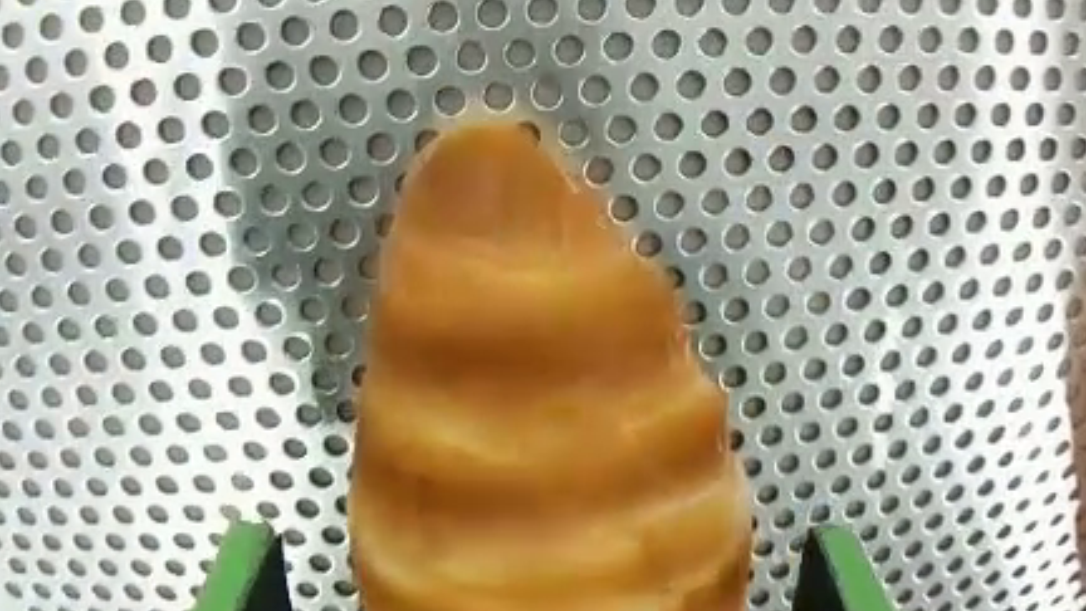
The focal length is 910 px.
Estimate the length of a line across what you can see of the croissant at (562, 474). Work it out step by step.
True size ≈ 6.3 cm
Edge pixels: (354, 462), (746, 485)
Size in the image = √((746 - 354)² + (485 - 462)²) = 393 px
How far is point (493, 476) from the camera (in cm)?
12.7
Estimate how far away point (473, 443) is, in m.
0.127
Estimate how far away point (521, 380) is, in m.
0.127
